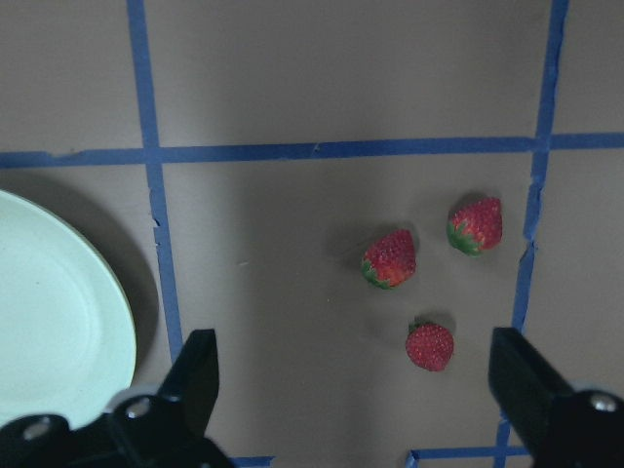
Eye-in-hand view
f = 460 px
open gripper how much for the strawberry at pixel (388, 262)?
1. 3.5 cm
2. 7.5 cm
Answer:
1
